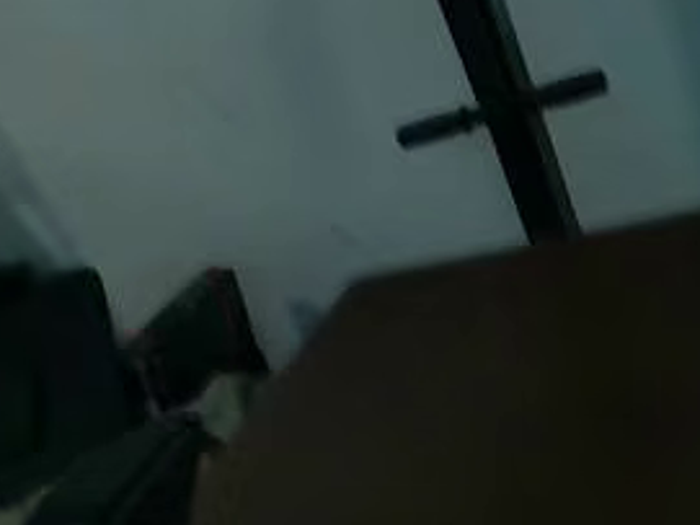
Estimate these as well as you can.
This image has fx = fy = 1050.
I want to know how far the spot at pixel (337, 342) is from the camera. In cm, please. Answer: Depth: 59.7 cm.
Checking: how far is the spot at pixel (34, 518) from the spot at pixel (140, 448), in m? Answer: I get 0.014 m.
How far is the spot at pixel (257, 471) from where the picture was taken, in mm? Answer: Depth: 494 mm.
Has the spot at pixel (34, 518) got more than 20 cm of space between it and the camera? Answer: no
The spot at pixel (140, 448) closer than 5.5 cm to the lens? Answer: no
